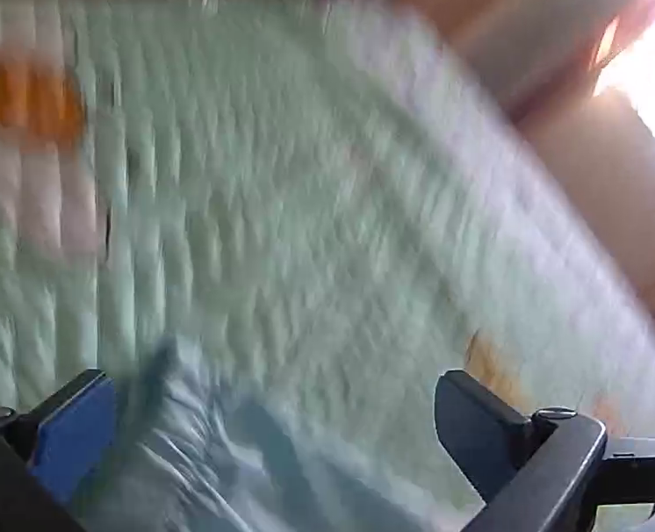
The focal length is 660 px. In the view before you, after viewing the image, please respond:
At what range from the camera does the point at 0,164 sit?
194 mm

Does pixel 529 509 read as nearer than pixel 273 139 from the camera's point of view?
Yes

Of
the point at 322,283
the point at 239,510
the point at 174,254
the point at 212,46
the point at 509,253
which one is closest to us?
the point at 239,510

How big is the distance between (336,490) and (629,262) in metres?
2.383

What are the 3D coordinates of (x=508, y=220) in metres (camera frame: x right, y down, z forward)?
(0.212, -0.051, 0.747)

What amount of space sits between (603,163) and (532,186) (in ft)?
4.204

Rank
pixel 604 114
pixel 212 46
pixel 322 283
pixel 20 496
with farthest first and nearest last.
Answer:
pixel 604 114, pixel 212 46, pixel 322 283, pixel 20 496

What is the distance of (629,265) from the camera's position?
232.2 cm

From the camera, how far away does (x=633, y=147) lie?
2140 millimetres

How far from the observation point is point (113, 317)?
0.191m

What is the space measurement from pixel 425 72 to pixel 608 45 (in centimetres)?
138.2

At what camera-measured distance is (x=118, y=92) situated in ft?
0.872

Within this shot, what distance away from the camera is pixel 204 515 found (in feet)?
0.566

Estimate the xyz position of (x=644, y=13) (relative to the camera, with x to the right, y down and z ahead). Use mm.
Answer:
(1083, -826, 1915)

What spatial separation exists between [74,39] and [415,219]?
0.266 m

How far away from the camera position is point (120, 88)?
26.8 cm

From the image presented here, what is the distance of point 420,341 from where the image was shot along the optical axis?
1.155 feet

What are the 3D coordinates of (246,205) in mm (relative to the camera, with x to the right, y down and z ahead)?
(-36, -27, 292)

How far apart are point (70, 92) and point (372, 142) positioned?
0.902 feet

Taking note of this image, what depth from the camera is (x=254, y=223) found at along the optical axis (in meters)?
0.289

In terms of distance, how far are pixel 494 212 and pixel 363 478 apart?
52.5cm

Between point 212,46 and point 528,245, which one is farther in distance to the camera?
point 528,245

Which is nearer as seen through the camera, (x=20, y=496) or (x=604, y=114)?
(x=20, y=496)
